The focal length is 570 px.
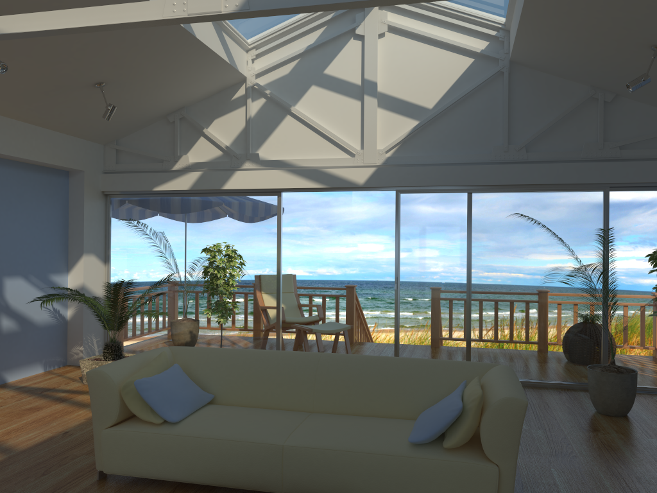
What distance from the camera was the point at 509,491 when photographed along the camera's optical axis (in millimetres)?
2747

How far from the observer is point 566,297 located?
5.58 meters

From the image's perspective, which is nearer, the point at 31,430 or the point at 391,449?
the point at 391,449

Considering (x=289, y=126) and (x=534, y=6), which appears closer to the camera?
(x=534, y=6)

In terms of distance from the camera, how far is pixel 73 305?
254 inches

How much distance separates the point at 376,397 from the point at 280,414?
1.95 ft

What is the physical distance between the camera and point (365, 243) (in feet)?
41.5

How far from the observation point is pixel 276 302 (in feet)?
20.8

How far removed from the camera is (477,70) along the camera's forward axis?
19.1 feet

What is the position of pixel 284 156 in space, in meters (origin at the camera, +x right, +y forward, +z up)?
(-0.49, 6.29, 1.00)

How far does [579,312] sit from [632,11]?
2.83 m

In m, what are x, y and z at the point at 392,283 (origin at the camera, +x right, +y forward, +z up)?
(1.42, 12.57, -0.82)

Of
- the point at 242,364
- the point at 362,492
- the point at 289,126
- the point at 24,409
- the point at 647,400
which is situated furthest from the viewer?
the point at 289,126

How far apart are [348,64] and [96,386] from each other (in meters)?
4.27

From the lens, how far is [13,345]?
5682mm

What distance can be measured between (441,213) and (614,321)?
197 centimetres

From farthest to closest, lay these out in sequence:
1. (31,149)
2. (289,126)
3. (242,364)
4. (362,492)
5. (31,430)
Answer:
(289,126) → (31,149) → (31,430) → (242,364) → (362,492)

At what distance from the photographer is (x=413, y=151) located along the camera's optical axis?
596cm

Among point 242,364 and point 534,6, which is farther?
point 534,6

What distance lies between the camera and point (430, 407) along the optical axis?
3.14m

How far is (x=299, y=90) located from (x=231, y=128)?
89 centimetres

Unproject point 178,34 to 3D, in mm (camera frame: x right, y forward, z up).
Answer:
(-1317, 5002, 1858)

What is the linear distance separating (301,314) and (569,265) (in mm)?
3655
